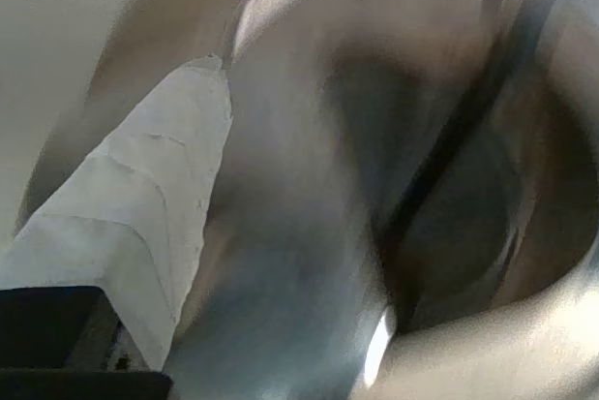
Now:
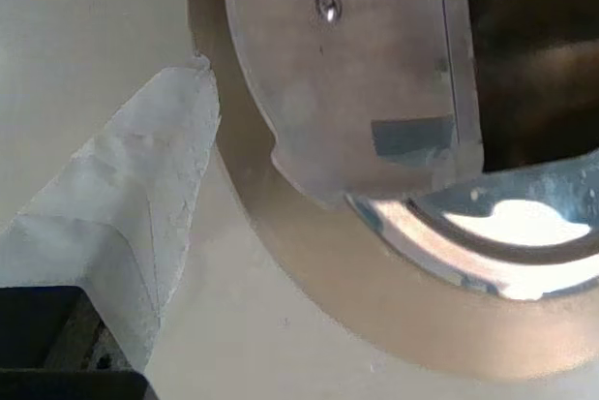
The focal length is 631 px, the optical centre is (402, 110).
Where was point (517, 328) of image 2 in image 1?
out of view
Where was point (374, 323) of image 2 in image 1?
out of view
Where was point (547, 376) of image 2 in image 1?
out of view
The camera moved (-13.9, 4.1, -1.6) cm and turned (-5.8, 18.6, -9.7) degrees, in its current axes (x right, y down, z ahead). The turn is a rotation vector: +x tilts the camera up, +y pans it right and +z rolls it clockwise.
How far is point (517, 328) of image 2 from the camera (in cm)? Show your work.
Same point in image 1: out of view, so can't triangulate
Depth by eye ≈ 27.1 cm
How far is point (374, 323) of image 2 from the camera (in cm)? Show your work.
Same point in image 1: out of view, so can't triangulate
Depth by eye ≈ 23.9 cm
